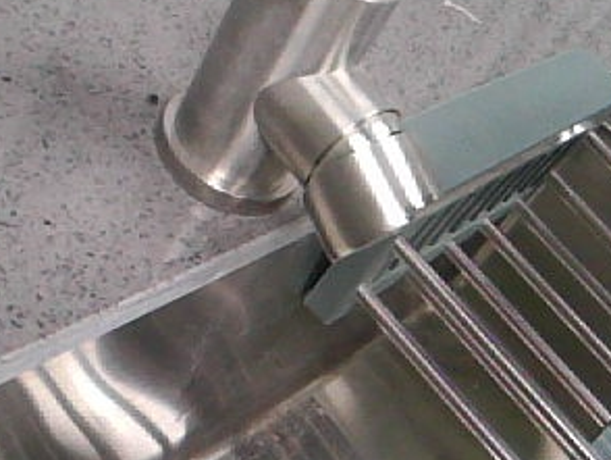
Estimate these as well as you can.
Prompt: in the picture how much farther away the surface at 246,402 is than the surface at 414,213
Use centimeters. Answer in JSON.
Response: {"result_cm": 14.7}

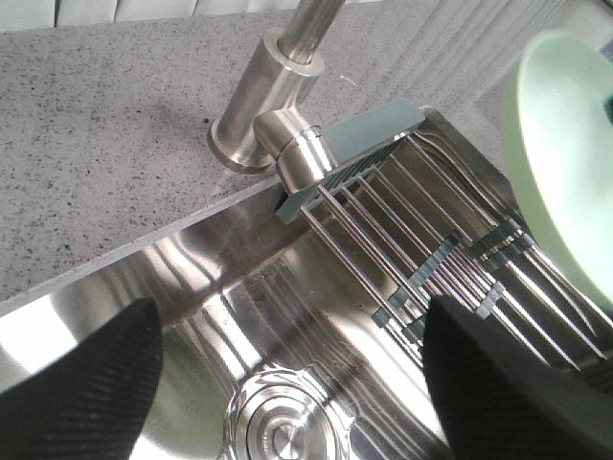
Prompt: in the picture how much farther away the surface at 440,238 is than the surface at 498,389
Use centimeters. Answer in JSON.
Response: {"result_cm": 45.9}

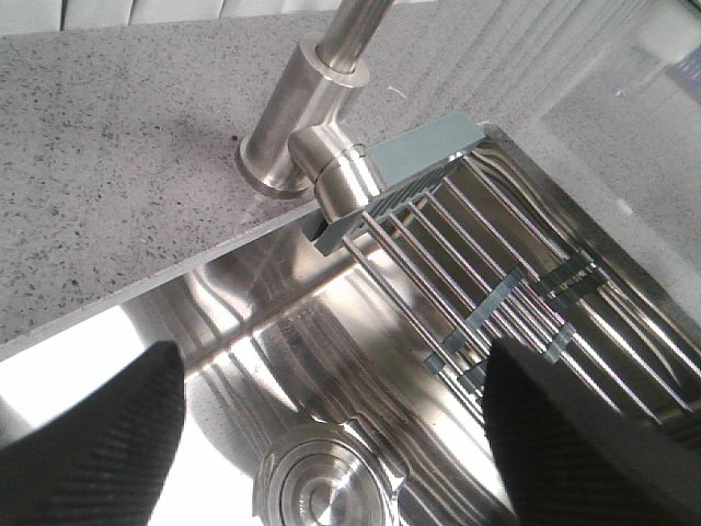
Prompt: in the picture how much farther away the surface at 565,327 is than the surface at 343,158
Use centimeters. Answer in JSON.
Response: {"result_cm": 22.1}

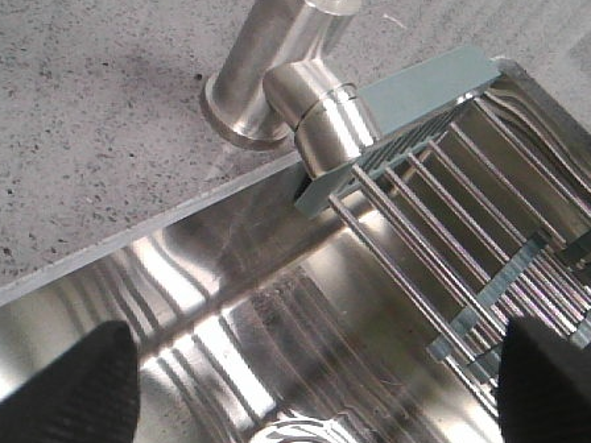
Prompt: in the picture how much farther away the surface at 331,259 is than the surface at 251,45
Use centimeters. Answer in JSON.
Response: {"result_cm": 23.5}

